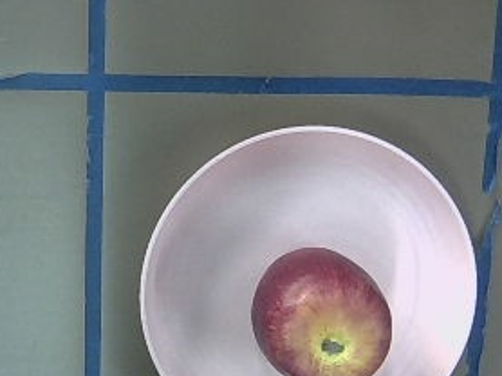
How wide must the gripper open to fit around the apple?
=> The apple: about 7.9 centimetres.
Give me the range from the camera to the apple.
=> The camera is 43.9 centimetres from the apple.
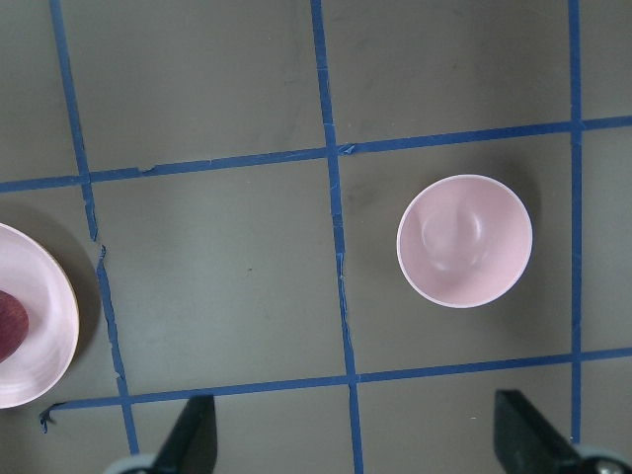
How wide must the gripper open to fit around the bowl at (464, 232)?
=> The bowl at (464, 232): about 11.6 centimetres.
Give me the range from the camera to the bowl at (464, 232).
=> The camera is 44.8 centimetres from the bowl at (464, 232).
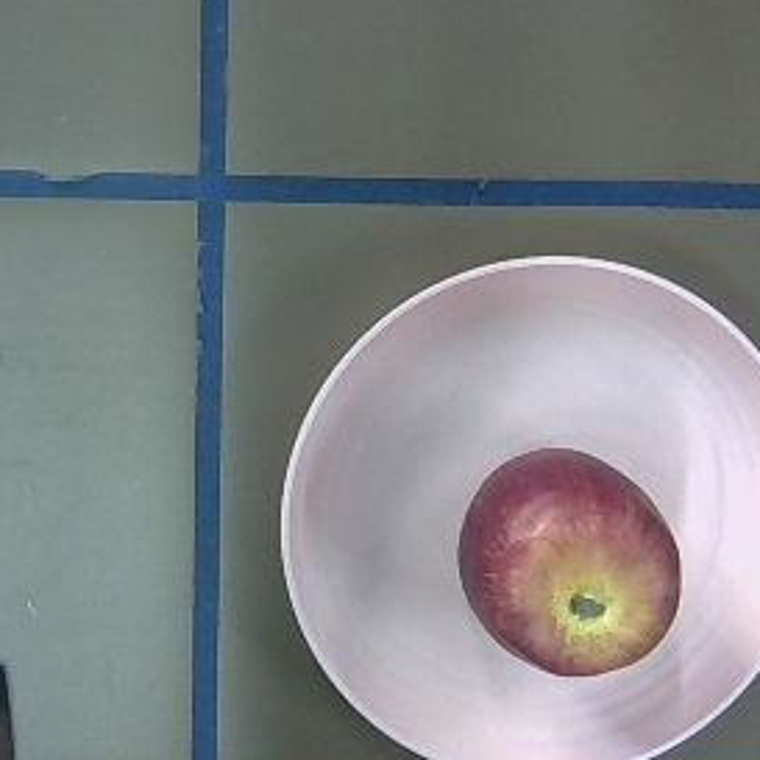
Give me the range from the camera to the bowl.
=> The camera is 48.5 centimetres from the bowl.
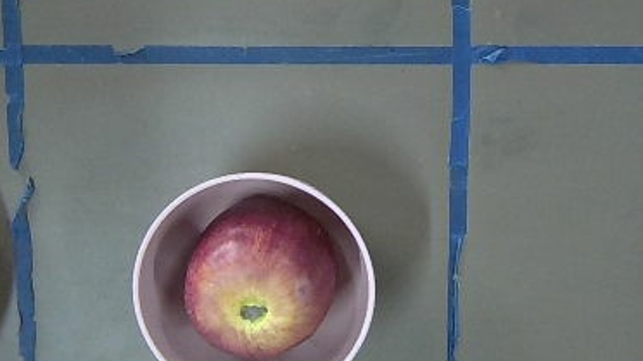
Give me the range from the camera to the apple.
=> The camera is 38.2 centimetres from the apple.
